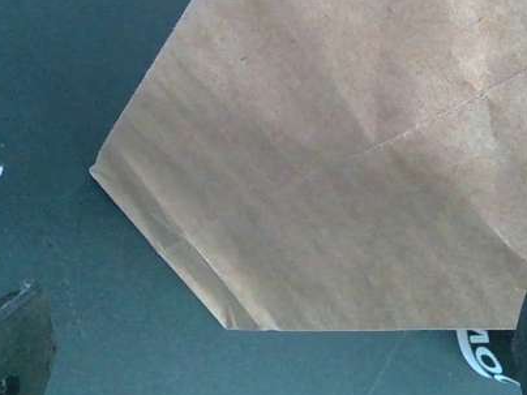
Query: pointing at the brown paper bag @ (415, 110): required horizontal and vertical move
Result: right by 0.030 m, up by 0.028 m
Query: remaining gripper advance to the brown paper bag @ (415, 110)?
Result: 0.038 m
